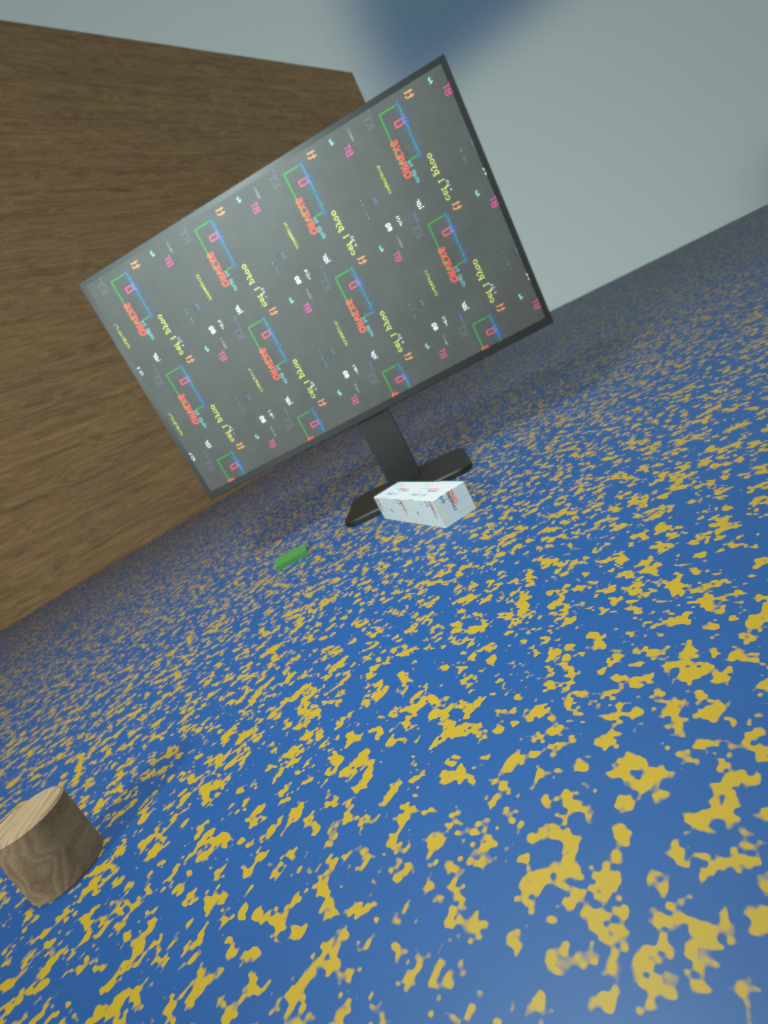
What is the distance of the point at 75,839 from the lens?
0.33m

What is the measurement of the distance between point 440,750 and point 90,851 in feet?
0.78

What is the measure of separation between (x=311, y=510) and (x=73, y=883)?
0.86 m

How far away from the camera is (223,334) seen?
824mm

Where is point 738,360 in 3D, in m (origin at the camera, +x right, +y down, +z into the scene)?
(0.430, -0.184, 0.643)

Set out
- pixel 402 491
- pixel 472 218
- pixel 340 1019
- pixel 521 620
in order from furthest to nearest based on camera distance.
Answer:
pixel 472 218, pixel 402 491, pixel 521 620, pixel 340 1019

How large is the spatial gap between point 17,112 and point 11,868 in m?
3.43

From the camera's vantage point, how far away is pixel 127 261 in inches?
31.56

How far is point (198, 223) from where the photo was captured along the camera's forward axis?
78.3cm

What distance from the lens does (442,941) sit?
187 mm

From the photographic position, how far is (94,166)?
274.6cm

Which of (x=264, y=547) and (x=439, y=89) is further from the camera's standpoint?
(x=264, y=547)

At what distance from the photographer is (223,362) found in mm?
836

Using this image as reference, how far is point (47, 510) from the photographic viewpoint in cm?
230.8

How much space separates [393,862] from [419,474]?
690mm

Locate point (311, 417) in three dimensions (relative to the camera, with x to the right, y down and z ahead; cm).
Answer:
(-11.7, -15.2, 85.3)

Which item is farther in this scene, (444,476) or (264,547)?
(264,547)
